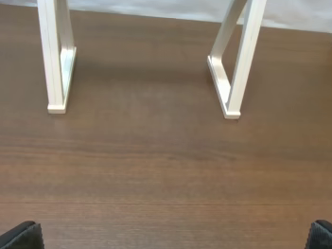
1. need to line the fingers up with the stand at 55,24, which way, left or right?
left
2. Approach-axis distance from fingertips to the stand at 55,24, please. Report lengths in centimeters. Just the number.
35.2
